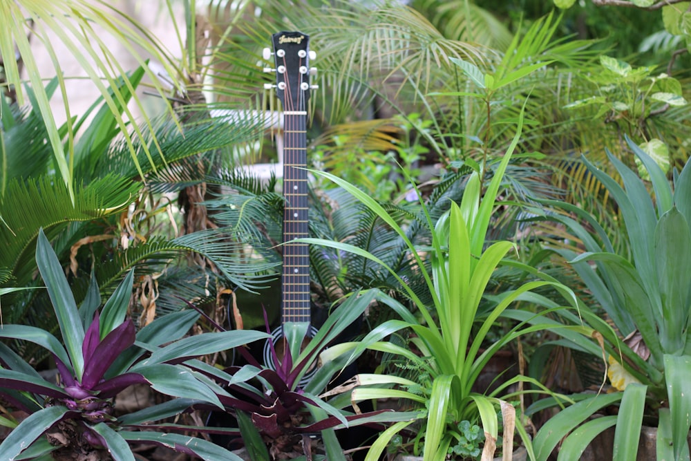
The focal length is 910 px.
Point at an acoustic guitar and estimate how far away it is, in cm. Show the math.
Pixel: (294, 184)
Edges: (291, 32), (303, 380)
Size in the image = √((303 - 291)² + (380 - 32)²) = 348 px
Real size ≈ 72.7 cm
Distance from the camera = focal length × real size / size in the image = 910 × 72.7 / 348 = 190.1 cm
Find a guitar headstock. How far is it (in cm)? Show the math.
Pixel: (291, 68)
Edges: (288, 32), (295, 110)
Size in the image = √((295 - 288)² + (110 - 32)²) = 78 px
Real size ≈ 16.6 cm
Distance from the camera = focal length × real size / size in the image = 910 × 16.6 / 78 = 193.7 cm
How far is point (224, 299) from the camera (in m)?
1.96
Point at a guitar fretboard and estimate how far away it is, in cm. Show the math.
Pixel: (296, 220)
Edges: (294, 113), (296, 320)
Size in the image = √((296 - 294)² + (320 - 113)²) = 207 px
Real size ≈ 42.9 cm
Distance from the camera = focal length × real size / size in the image = 910 × 42.9 / 207 = 188.6 cm
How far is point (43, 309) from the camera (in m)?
1.95
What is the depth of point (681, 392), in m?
1.57
